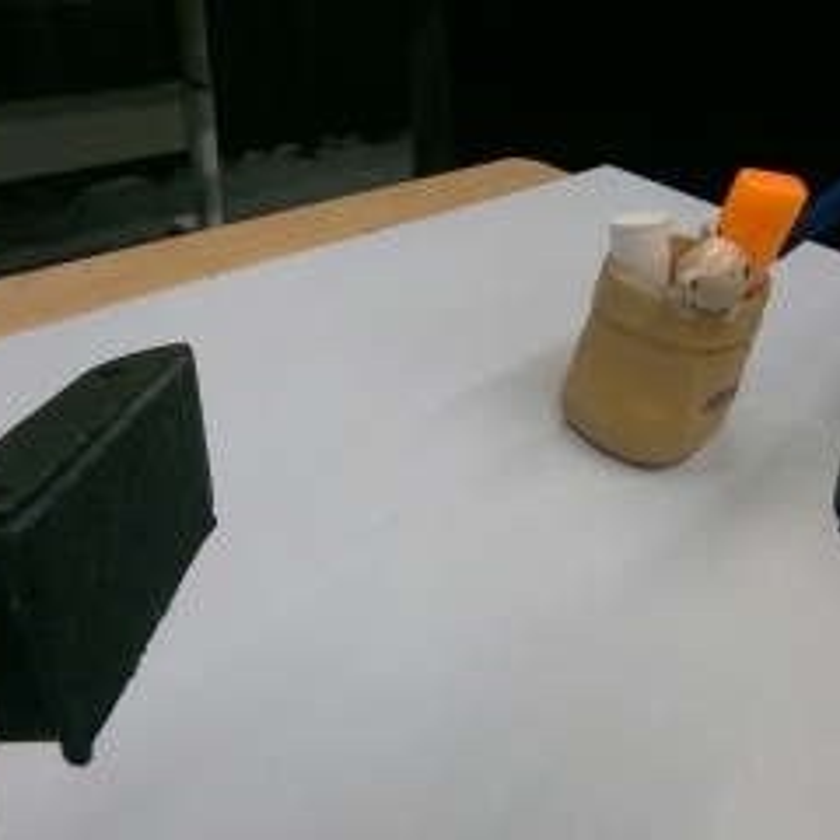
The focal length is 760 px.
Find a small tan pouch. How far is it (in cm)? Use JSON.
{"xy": [663, 355], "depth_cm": 30.7}
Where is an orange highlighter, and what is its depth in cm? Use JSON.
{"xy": [764, 197], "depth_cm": 28.2}
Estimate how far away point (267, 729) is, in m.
0.219
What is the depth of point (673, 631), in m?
0.264
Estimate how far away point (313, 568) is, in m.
0.270
